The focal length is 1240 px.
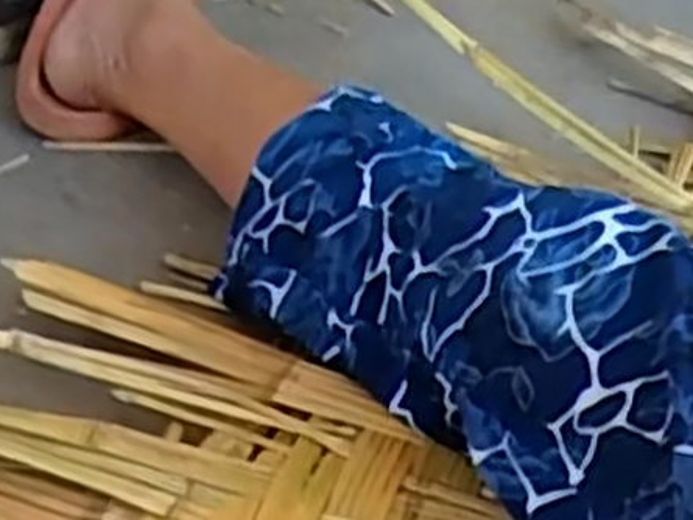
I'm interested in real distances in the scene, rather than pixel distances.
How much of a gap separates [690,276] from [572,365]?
2.51 inches

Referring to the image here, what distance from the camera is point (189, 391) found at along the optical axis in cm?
62.6

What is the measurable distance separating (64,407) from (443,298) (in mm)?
205

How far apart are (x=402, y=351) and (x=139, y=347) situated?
147 mm

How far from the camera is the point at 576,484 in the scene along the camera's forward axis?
0.497 meters

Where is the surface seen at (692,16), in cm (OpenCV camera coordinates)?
(29.3, -20.7, 102.1)

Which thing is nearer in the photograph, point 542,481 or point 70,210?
point 542,481

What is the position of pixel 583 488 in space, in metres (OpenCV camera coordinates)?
(0.095, 0.091, 0.495)

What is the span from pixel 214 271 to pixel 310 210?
0.095m

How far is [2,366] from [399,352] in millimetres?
203

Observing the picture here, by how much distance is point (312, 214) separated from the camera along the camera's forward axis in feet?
2.123

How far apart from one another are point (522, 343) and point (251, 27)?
521mm

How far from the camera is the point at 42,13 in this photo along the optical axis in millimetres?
853

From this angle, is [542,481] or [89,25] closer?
[542,481]

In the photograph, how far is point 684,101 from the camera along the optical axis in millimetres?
858

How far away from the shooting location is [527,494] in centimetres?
51.5

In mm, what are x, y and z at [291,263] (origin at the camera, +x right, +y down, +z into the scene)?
(-28, 2, 652)

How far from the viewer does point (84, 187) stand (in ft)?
2.572

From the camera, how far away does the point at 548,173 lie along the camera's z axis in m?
0.768

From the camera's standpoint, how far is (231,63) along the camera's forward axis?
766mm
